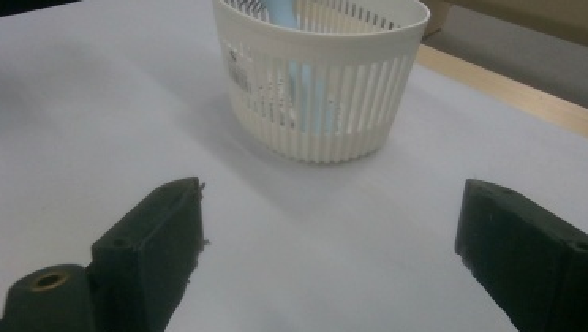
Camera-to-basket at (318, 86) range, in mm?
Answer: 208 millimetres
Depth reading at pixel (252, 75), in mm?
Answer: 228 millimetres
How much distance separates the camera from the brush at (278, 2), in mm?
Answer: 244 millimetres
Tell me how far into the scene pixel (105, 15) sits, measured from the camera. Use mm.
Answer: 445 millimetres
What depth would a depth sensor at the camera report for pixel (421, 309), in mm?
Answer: 183 millimetres
